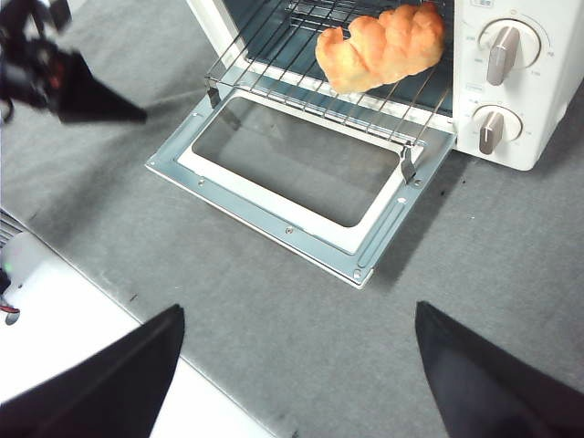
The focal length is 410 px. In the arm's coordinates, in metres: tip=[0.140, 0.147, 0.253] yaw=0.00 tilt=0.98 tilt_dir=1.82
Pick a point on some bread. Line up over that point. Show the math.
Bread: pixel (382, 46)
Where the gripper would land: (404, 416)
Gap right in the image: about 0.032 m (as if seen from straight overhead; perspective puts the point's pixel left of the landing spot)
Gap up in the image: about 0.257 m
Image right, in the arm's axes = (cos(yaw), sin(yaw)) = (cos(0.00), sin(0.00)) = (1.000, 0.000)
Image up, in the arm's axes = (-sin(yaw), cos(yaw)) = (0.000, 1.000)
Move = gap right * image right + gap up * image up = 0.032 * (1.000, 0.000) + 0.257 * (0.000, 1.000) = (0.032, 0.257) m
Target = tip + move = (0.140, 0.147) + (0.032, 0.257) = (0.172, 0.404) m
Distance to move = sqrt(0.032^2 + 0.257^2) = 0.259 m
Lined up already (within 0.02 m)? 0.259 >= 0.02, so no
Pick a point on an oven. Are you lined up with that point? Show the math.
Oven: pixel (511, 82)
Where the gripper would land: (404, 416)
Gap right in the image: about 0.111 m
Gap up in the image: about 0.187 m
Image right, in the arm's axes = (cos(yaw), sin(yaw)) = (cos(0.00), sin(0.00)) = (1.000, 0.000)
Image up, in the arm's axes = (-sin(yaw), cos(yaw)) = (0.000, 1.000)
Move = gap right * image right + gap up * image up = 0.111 * (1.000, 0.000) + 0.187 * (0.000, 1.000) = (0.111, 0.187) m
Target = tip + move = (0.140, 0.147) + (0.111, 0.187) = (0.251, 0.334) m
Distance to move = sqrt(0.111^2 + 0.187^2) = 0.217 m
Lined up (within 0.02 m)? 0.217 >= 0.02, so no
